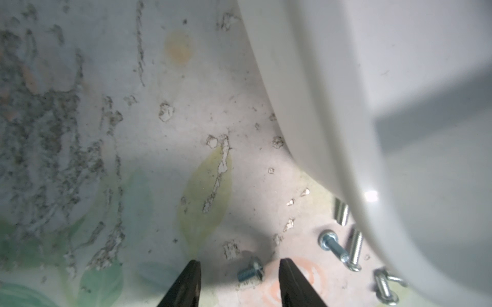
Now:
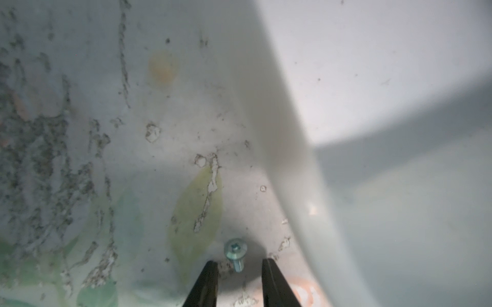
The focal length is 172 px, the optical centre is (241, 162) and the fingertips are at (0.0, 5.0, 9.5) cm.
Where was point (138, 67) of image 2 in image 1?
[154, 45]
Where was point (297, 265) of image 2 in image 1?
[300, 246]
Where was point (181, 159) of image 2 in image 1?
[193, 139]
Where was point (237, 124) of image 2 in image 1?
[248, 107]
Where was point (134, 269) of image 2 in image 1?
[141, 250]
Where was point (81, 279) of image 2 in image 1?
[85, 260]
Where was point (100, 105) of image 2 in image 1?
[114, 81]
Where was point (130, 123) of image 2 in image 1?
[144, 101]
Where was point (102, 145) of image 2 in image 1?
[114, 123]
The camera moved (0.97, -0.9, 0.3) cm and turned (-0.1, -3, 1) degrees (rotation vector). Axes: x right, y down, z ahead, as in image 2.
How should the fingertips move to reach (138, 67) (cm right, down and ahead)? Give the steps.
Match in image 1: (154, 45)
Lens distortion: small
Without the rotation = (154, 45) rotated by (0.1, 3, -1) degrees = (163, 49)
Disparity in x = 163 - 138 = 25 px
Pixels from centre = 163 - 241 = -78 px
Depth = (focal length * move right - pixels from centre * move ahead) / disparity = (172 * 0.97 - (-78) * 0.3) / 25 = (166.84 - (-23.4)) / 25 = 190.24 / 25 = 7.6 cm
Right of the camera: about -4.5 cm
Down from the camera: about -4.0 cm
From the fingertips = (right, down, depth) - fingertips = (-4.5, -4.0, 7.6) - (0.0, 5.0, 9.5) = (-4.5, -9.0, -1.9) cm
If I closed now, would that point be between the fingertips? no
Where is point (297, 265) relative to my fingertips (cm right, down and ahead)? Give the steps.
Match in image 1: (300, 246)
Lens distortion: small
Without the rotation = (300, 246) rotated by (0.1, 3, -1) degrees = (312, 246)
Disparity in y = 246 - 265 = -19 px
Pixels from centre = 246 - 162 = 84 px
Depth = (focal length * move down - pixels from centre * move ahead) / disparity = (172 * (-0.9) - 84 * 0.3) / (-19) = (-154.8 - 25.2) / (-19) = -180 / (-19) = 9.5 cm
Right of the camera: about 3.1 cm
Down from the camera: about 5.3 cm
From the fingertips = (right, down, depth) - fingertips = (3.1, 5.3, 9.5) - (0.0, 5.0, 9.5) = (3.1, 0.3, 0.0) cm
If I closed now, would that point be between the fingertips? maybe
